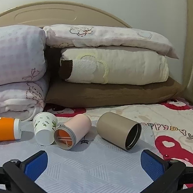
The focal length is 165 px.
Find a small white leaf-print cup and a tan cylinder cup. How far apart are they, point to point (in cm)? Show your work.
Small white leaf-print cup: pixel (45, 131), depth ≈ 40.3 cm
Tan cylinder cup: pixel (118, 133), depth ≈ 39.9 cm
Difference in the image plane ≈ 18.4 cm
Depth difference = 40.3 - 39.9 = 0.4 cm
Distance = √(difference in the image plane² + depth difference²) = √(18.4² + 0.4²) = 18.4 cm
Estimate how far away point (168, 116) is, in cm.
64.5
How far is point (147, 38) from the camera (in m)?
0.648
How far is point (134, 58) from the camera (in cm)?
65.5
